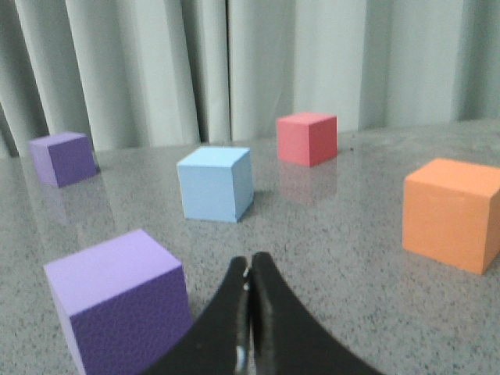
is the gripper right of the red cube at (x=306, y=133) No.
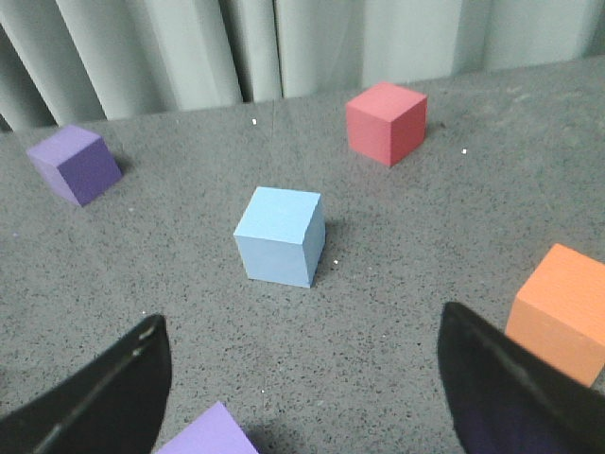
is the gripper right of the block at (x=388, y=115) No.
